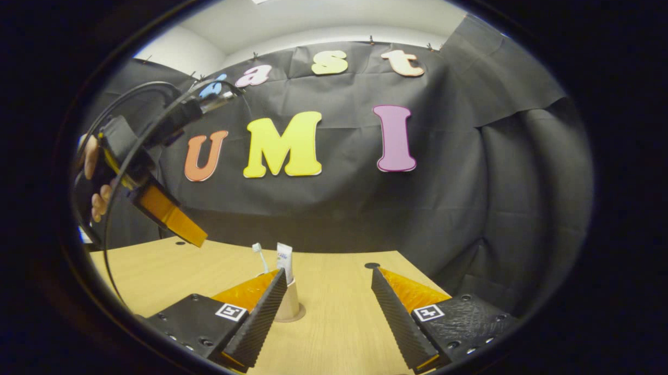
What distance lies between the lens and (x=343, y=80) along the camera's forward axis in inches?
28.16

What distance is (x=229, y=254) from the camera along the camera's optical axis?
0.570 meters

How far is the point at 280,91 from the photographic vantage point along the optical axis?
29.68 inches

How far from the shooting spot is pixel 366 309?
0.276 meters

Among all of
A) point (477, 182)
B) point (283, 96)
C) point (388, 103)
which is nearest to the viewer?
point (477, 182)

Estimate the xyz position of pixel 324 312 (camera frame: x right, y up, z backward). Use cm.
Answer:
(-1.8, -28.9, -26.8)

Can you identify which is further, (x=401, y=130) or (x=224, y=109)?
(x=224, y=109)

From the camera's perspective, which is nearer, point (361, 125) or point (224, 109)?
point (361, 125)

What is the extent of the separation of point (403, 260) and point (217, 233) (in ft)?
2.734

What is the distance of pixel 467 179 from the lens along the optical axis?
54.5cm

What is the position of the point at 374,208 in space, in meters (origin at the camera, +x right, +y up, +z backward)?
(0.154, -0.088, -0.641)

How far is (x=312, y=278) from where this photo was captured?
1.413ft

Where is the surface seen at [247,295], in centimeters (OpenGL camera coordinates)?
(-5.9, -8.2, -8.6)

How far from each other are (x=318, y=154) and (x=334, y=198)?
20.7 centimetres

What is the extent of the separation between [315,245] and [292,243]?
9.8cm

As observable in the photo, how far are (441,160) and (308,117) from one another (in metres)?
0.592

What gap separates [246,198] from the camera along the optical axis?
69.5 cm

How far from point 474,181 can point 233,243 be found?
3.612ft

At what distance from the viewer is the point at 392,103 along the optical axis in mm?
640

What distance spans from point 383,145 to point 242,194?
0.634m

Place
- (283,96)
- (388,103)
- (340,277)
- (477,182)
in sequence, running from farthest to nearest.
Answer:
(283,96) → (388,103) → (477,182) → (340,277)

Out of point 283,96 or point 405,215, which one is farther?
point 283,96

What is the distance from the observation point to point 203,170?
741 millimetres
